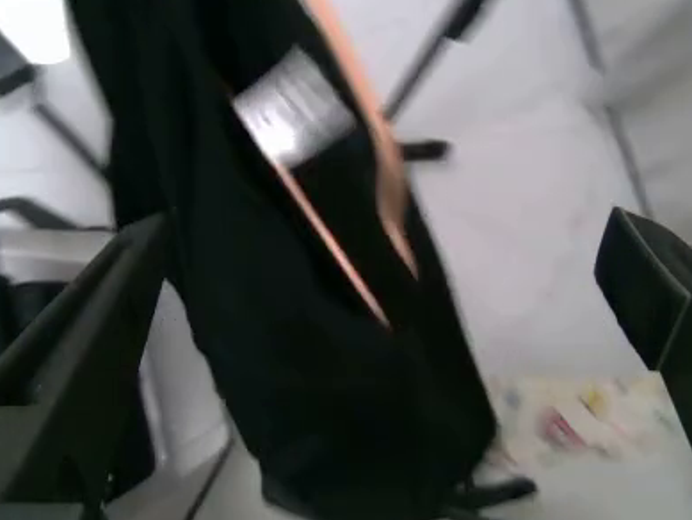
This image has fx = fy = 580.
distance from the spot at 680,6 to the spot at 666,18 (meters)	0.04
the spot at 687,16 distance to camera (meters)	1.18
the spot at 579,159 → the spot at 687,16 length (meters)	0.37
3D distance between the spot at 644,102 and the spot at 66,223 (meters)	1.29
